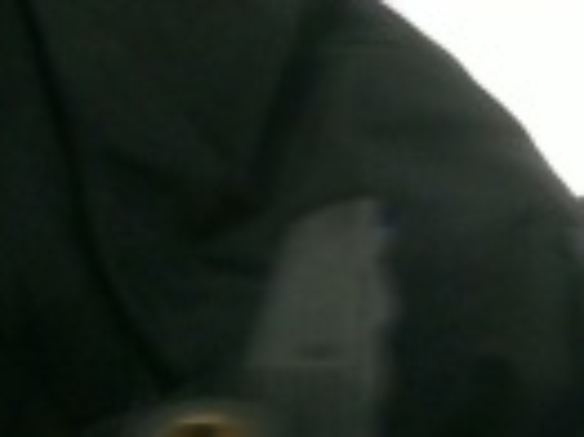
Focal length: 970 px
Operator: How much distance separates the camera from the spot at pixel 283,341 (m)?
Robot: Somewhere near 0.08 m.
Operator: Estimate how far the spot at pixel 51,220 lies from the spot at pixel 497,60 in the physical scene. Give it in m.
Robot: About 0.08 m.
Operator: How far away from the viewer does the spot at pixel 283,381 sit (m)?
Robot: The camera is 0.08 m from the spot at pixel 283,381.
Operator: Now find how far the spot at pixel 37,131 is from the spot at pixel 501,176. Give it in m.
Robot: I'd say 0.07 m.
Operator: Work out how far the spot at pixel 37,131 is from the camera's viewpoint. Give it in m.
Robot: It's roughly 0.15 m from the lens.
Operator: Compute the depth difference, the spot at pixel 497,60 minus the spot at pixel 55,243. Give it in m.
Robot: The spot at pixel 497,60 is 0.02 m farther back.
